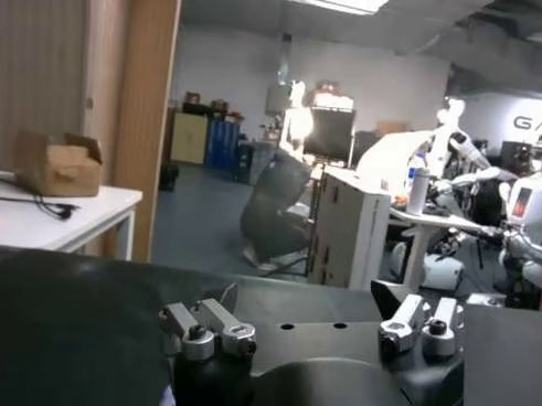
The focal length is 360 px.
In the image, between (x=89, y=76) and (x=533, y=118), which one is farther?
(x=533, y=118)

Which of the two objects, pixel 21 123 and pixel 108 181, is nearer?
pixel 21 123

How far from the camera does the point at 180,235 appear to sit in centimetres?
336.5

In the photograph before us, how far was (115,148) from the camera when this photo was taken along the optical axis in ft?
7.343

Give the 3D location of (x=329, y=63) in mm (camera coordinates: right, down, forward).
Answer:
(1043, -2467, 6371)

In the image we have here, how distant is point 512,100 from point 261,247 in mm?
5866

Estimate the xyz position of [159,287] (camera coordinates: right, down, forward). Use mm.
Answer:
(-167, 127, 557)

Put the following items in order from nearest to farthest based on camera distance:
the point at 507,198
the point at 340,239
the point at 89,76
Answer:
1. the point at 340,239
2. the point at 89,76
3. the point at 507,198

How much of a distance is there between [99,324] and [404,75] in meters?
6.833

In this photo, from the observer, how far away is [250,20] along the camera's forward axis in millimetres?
6357

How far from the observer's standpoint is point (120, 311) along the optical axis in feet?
1.576

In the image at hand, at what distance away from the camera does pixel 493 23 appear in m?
6.039

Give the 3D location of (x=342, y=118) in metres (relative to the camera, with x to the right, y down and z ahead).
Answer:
(0.457, -0.533, 2.277)

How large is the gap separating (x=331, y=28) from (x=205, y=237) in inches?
186.00

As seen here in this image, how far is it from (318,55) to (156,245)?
4792 millimetres

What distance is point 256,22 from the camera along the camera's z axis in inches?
250.41

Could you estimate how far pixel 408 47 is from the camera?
621.2 centimetres

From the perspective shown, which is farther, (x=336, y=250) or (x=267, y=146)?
(x=267, y=146)

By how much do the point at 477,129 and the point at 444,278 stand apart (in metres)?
4.573

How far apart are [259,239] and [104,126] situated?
1356mm

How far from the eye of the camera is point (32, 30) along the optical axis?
178.2 centimetres

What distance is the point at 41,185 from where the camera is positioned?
98.4 centimetres

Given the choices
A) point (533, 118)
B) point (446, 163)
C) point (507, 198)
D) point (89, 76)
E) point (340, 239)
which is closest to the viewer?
point (340, 239)
